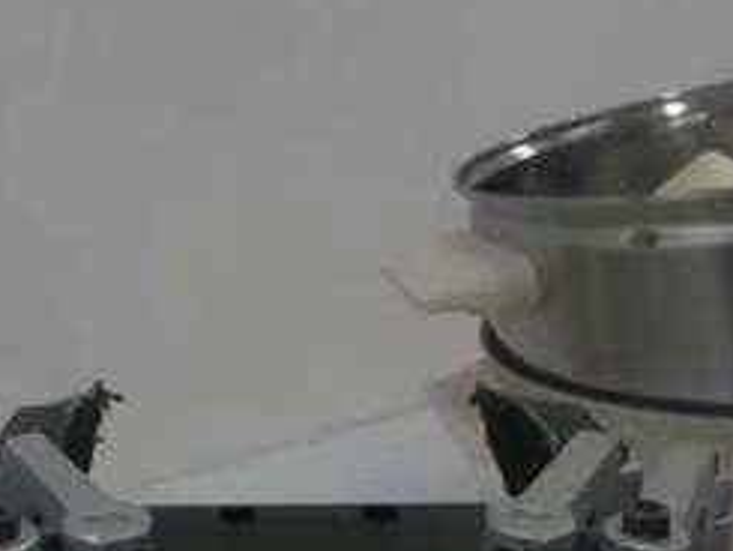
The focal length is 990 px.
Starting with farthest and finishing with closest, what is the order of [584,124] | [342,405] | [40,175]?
[342,405] > [40,175] > [584,124]

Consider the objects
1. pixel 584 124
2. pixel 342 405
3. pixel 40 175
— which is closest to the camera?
pixel 584 124

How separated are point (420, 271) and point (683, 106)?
8.88 inches

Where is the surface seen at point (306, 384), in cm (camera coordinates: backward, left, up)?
(-74.0, 4.6, -8.0)

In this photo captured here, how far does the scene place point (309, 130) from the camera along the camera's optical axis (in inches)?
28.00

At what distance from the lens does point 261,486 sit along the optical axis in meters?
0.686

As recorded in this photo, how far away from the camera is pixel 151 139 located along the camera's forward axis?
67.8 centimetres

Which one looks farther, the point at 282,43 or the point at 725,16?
the point at 725,16

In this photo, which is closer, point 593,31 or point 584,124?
point 584,124

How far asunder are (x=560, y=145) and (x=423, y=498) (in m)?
0.254

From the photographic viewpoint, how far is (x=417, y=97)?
28.83 inches

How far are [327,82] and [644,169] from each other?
25.7 cm

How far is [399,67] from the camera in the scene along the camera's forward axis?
0.725 m

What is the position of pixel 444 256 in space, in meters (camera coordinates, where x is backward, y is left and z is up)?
(-0.406, -0.030, 0.008)

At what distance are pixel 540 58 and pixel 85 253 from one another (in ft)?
1.209

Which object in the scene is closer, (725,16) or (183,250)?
(183,250)

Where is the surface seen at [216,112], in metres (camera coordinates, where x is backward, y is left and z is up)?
(-0.689, 0.107, 0.116)

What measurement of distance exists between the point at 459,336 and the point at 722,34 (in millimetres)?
317

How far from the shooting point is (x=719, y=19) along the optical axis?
2.626ft

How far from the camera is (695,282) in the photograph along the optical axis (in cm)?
32.7

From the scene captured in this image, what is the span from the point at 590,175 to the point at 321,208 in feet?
0.813

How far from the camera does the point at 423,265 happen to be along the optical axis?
16.03 inches

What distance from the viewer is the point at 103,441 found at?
0.704 meters
